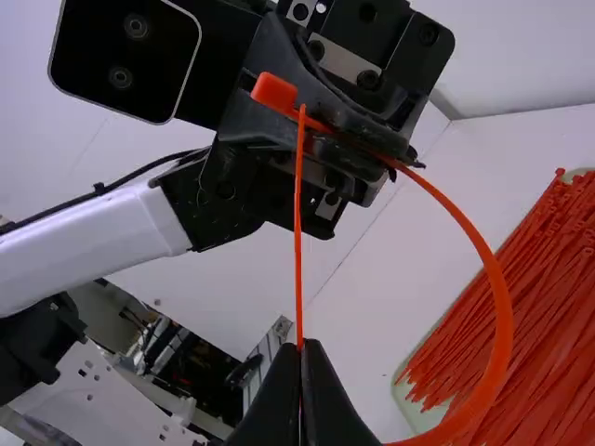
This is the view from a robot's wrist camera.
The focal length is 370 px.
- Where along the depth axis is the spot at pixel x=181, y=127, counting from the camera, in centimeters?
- Its depth is about 76.5 centimeters.
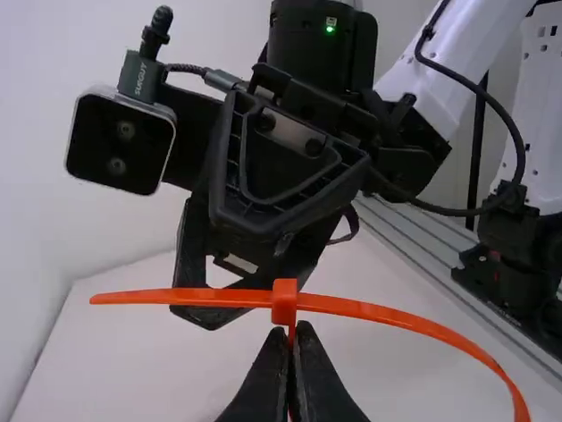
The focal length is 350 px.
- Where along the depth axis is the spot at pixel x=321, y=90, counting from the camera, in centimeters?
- Its depth is about 16.9 centimeters.
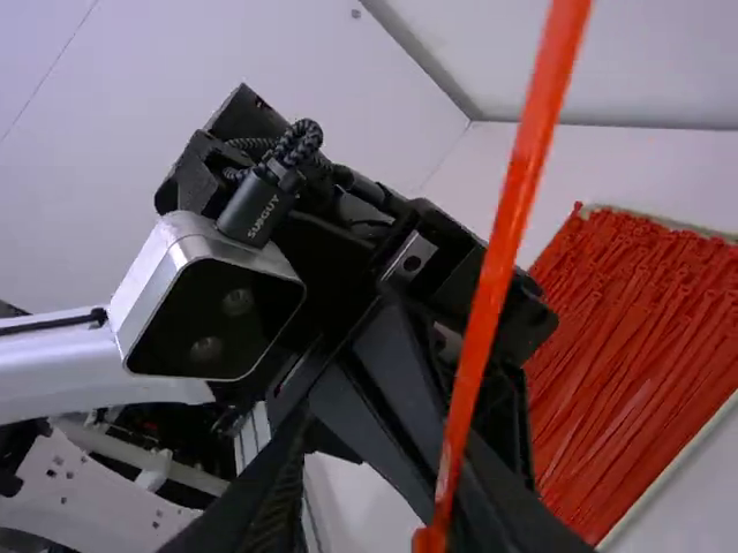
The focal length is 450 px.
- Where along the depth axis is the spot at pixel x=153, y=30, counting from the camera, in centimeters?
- Its depth is about 68.7 centimeters.
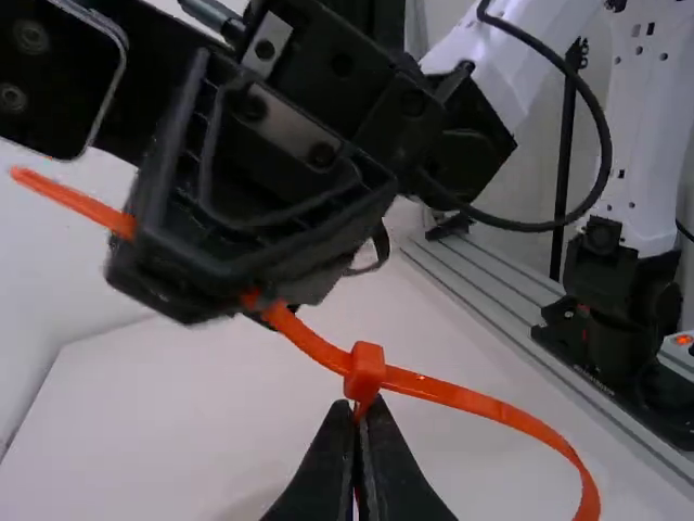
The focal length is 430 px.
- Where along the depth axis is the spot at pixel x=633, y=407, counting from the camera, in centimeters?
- Its depth is about 40.8 centimeters.
